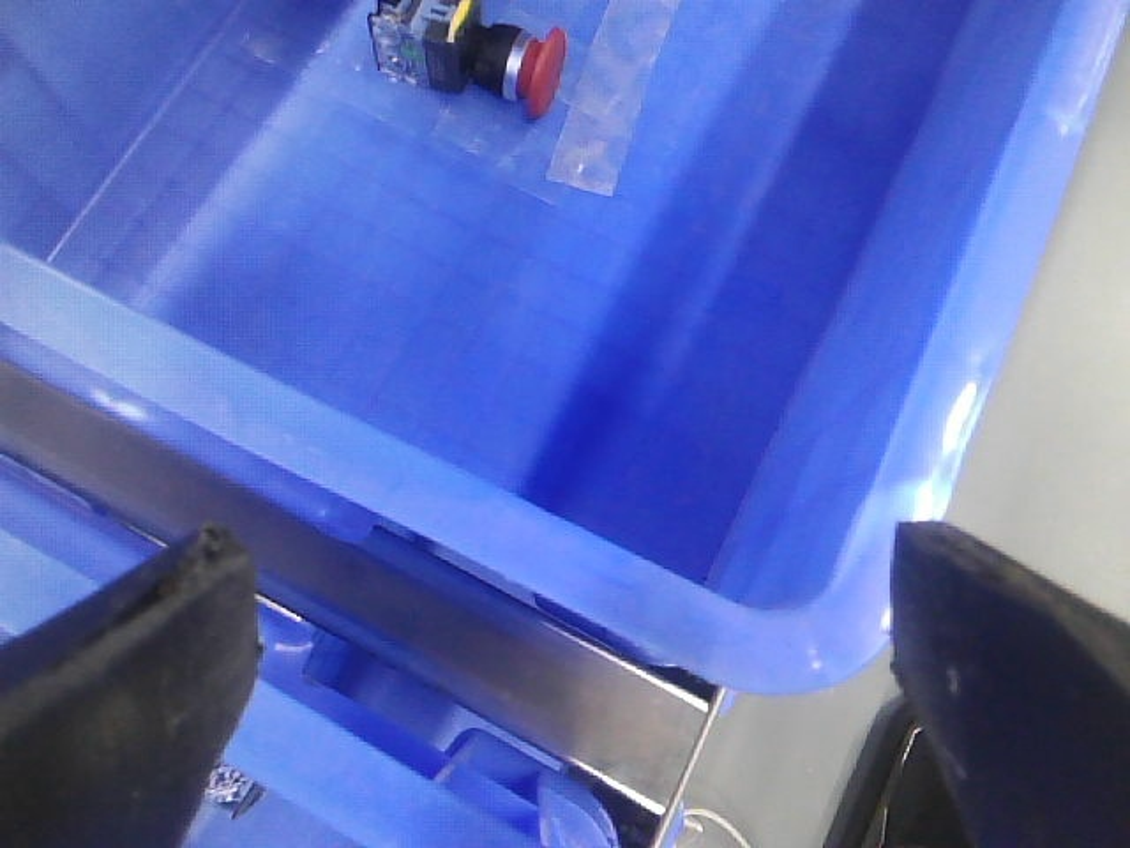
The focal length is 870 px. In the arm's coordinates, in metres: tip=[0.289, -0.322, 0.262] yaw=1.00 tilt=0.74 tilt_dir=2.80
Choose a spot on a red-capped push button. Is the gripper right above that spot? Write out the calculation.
Red-capped push button: pixel (539, 78)
Where the gripper would land: (661, 691)
Offset right in the image ≈ -0.047 m
Offset up in the image ≈ 0.247 m
Image right, in the arm's axes = (cos(yaw), sin(yaw)) = (cos(1.00), sin(1.00)) = (0.540, 0.841)
Image up, in the arm's axes = (-sin(yaw), cos(yaw)) = (-0.841, 0.540)
Move = offset right × image right + offset up × image up = -0.047 × (0.540, 0.841) + 0.247 × (-0.841, 0.540) = (-0.233, 0.094) m
Goal = tip + move = (0.289, -0.322) + (-0.233, 0.094) = (0.056, -0.228) m
Distance to move = √((-0.233)² + 0.094²) = 0.251 m
Lined up (within 0.02 m)? 0.251 ≥ 0.02, so no
